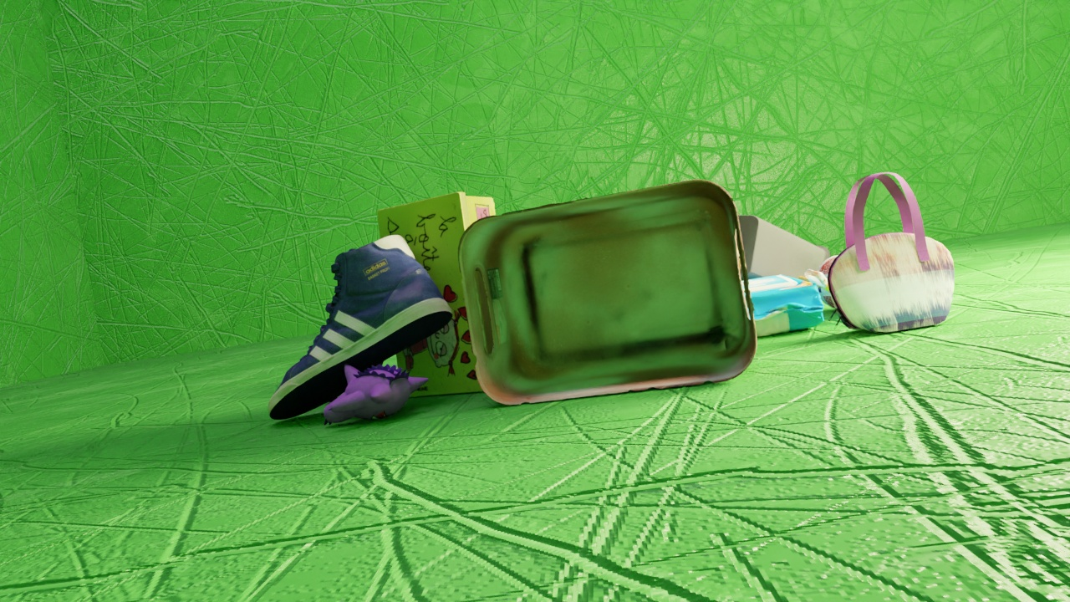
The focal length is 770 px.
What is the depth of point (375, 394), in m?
0.730
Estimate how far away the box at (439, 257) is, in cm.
88.0
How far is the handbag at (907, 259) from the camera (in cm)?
83.7
